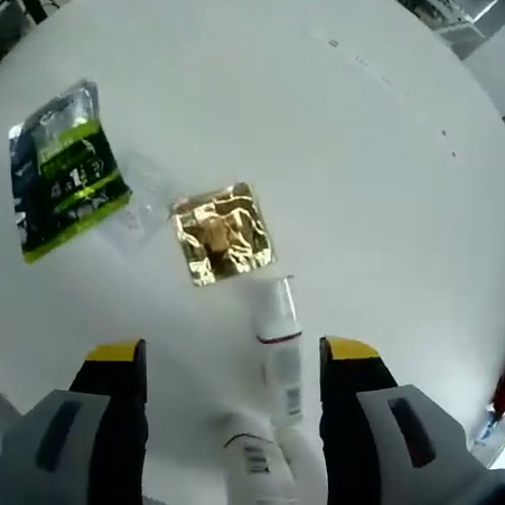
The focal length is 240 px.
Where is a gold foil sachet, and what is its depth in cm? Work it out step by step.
Position in the image: (222, 235)
Edge pixels: (209, 193), (236, 275)
Size in the image = √((236 − 209)² + (275 − 193)²) = 86 px
Actual size ≈ 6.3 cm
Distance = focal length × actual size / size in the image = 240 × 6.3 / 86 = 17.6 cm
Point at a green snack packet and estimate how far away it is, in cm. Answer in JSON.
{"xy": [68, 183], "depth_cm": 16.1}
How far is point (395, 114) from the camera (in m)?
0.20
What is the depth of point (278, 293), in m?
0.17
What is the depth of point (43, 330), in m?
0.15
